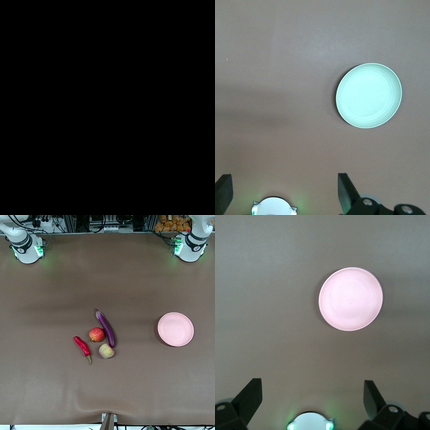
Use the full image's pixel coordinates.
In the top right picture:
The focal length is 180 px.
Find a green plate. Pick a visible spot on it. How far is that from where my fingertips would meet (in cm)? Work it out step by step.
Where the fingertips would meet: at (285, 176), depth ≈ 16.4 cm
Green plate: at (369, 95), depth ≈ 63.0 cm
Forward = object depth - fingertip depth = 63.0 - 16.4 = 46.6 cm
Right of the fingertips ≈ 26.6 cm
Down from the fingertips ≈ -11.7 cm
Distance = √(forward² + right² + down²) = √(46.6² + 26.6² + (-11.7)²) = 54.9 cm
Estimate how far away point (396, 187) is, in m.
0.723
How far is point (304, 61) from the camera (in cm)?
60.6
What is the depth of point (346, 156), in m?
0.691
